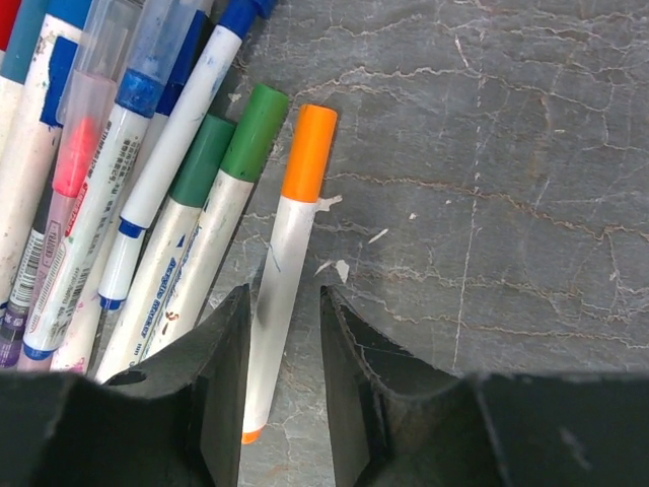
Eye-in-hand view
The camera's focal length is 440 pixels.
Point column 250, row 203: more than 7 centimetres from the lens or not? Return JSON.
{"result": true}
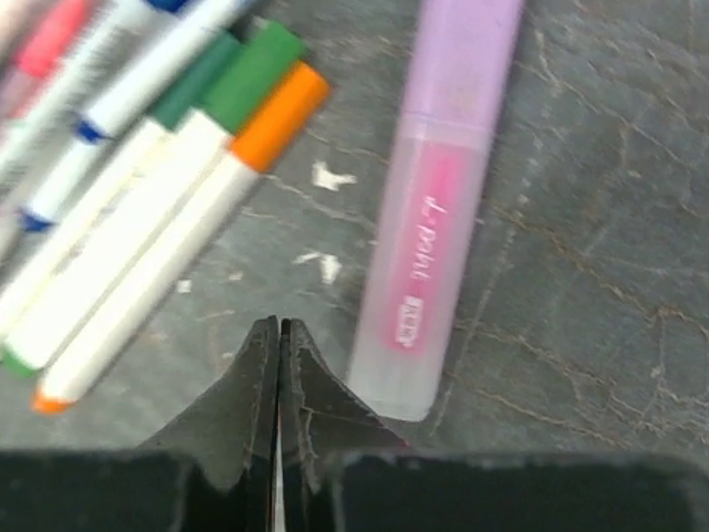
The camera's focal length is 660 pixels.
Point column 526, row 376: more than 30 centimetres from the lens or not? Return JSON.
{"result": false}
